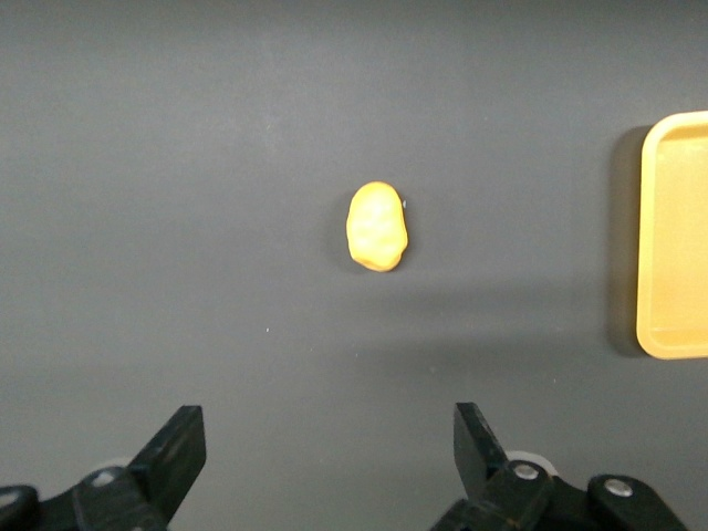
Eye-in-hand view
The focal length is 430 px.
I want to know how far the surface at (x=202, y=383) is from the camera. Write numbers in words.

fifty-three centimetres

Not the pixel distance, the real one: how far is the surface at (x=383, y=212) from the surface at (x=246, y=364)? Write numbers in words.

twenty-five centimetres

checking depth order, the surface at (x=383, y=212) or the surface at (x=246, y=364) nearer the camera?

the surface at (x=383, y=212)

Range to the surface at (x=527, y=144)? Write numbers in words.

forty-seven centimetres

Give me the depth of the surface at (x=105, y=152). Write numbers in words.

forty-eight centimetres

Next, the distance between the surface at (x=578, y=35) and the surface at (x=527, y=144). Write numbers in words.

twelve centimetres

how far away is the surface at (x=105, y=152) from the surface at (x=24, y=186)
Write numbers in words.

eleven centimetres

